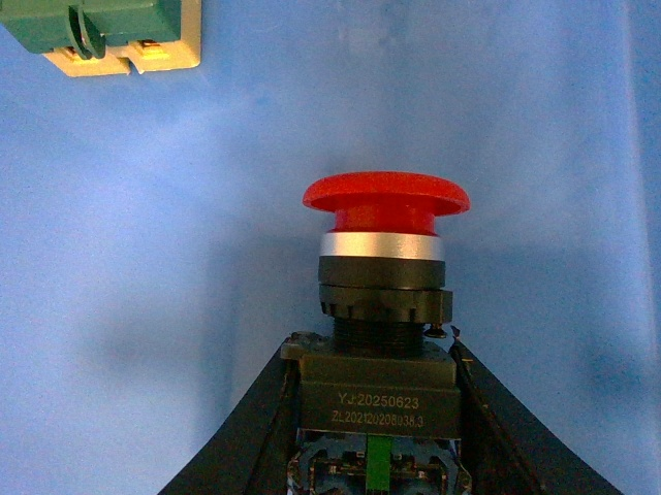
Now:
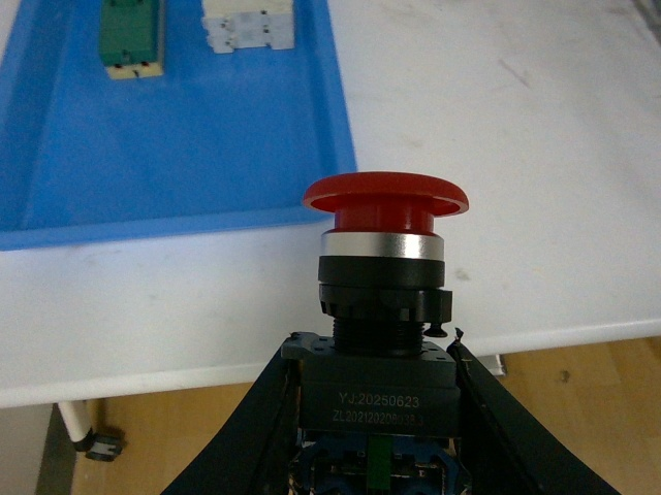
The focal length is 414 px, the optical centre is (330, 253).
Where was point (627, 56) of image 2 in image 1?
out of view
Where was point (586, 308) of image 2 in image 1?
out of view
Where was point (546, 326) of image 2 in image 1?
out of view
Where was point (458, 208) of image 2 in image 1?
on the gripper
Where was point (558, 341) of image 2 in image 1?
out of view
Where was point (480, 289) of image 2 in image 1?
out of view
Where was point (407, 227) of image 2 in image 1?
moved
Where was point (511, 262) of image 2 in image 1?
out of view
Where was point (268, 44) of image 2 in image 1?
out of view
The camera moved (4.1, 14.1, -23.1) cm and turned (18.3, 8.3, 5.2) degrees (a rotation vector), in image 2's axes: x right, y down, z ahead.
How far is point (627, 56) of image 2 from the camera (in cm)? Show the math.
In image 1: out of view, so can't triangulate
Estimated depth ≈ 39.9 cm
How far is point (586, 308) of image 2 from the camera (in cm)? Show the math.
In image 1: out of view, so can't triangulate
Estimated depth ≈ 28.7 cm
